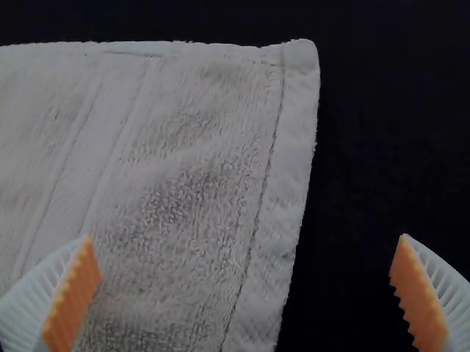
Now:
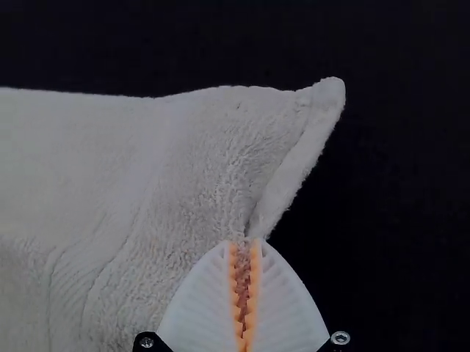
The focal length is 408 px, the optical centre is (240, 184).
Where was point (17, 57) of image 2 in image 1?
out of view
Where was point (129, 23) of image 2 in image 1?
out of view
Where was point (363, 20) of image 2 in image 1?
out of view
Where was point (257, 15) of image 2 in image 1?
out of view
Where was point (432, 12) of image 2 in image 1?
out of view
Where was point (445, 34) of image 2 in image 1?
out of view
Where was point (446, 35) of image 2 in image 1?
out of view
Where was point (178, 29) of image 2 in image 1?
out of view
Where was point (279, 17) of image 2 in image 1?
out of view
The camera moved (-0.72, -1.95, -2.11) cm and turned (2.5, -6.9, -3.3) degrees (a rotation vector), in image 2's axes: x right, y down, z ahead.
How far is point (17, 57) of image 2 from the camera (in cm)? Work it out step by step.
Match in image 1: out of view, so can't triangulate
Depth by eye: about 27.1 cm
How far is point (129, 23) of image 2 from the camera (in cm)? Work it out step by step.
Match in image 1: out of view, so can't triangulate
Depth by eye: about 25.8 cm
